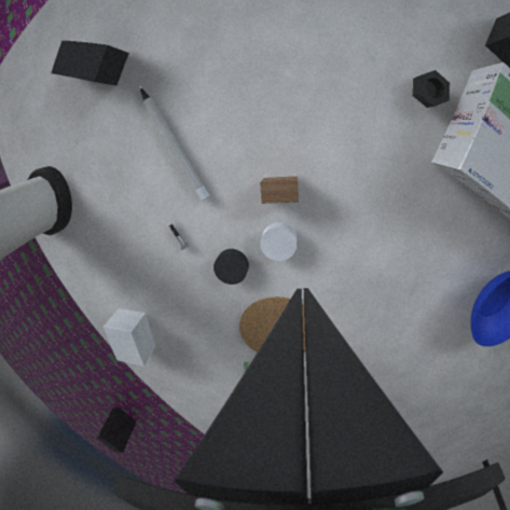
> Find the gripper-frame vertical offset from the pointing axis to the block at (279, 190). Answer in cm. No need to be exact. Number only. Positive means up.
3
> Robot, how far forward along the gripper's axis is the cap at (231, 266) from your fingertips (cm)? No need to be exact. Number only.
13
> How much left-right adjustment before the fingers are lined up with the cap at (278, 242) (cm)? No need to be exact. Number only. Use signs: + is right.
-2
